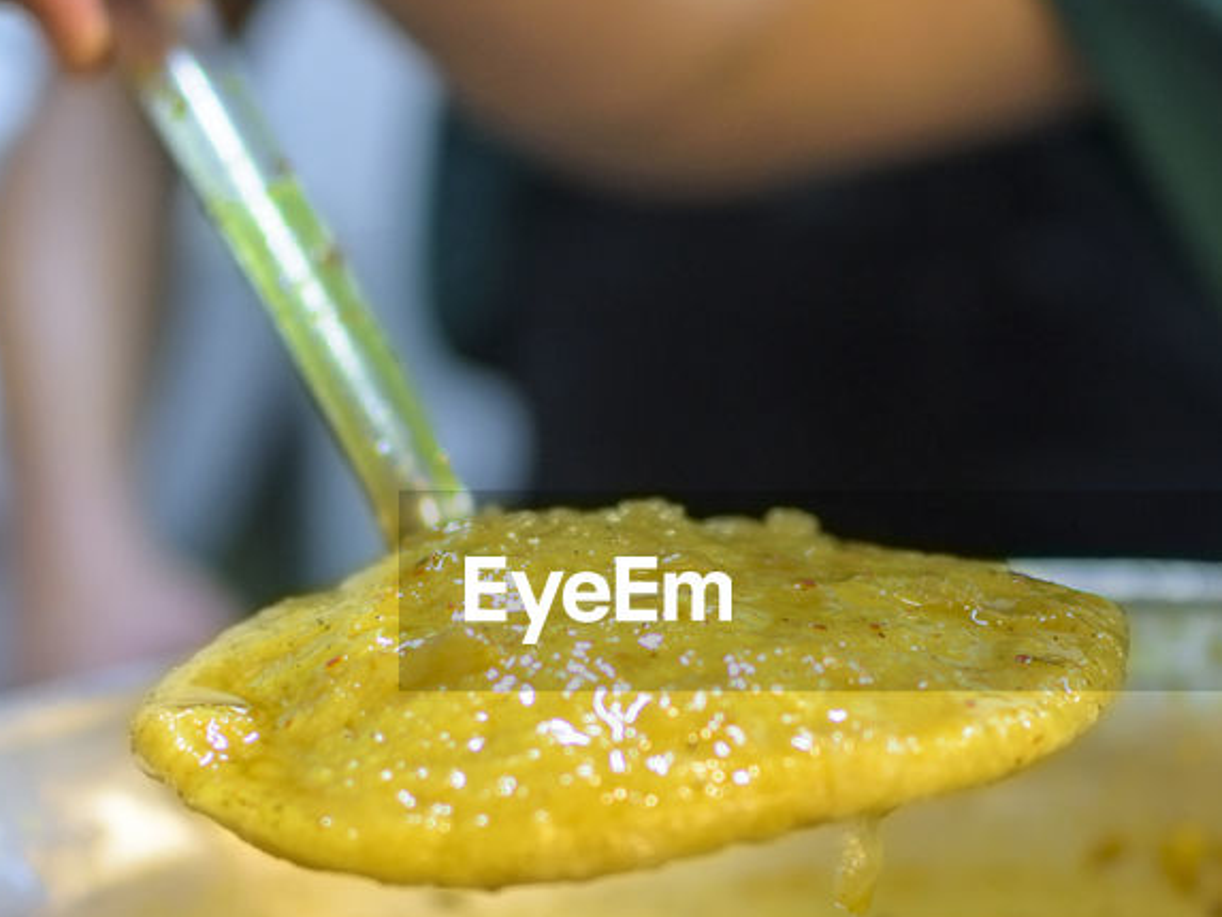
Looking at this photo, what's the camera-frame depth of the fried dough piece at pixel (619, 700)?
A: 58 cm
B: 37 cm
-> A
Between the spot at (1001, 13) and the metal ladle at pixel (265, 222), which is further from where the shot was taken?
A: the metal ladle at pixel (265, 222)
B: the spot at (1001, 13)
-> B
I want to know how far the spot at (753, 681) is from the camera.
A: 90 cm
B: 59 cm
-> B
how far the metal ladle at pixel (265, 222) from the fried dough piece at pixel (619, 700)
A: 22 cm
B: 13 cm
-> B
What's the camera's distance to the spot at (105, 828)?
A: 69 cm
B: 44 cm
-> A
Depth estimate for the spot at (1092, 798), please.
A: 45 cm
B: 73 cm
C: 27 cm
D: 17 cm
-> B
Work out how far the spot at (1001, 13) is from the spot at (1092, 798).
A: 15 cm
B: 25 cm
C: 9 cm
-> B
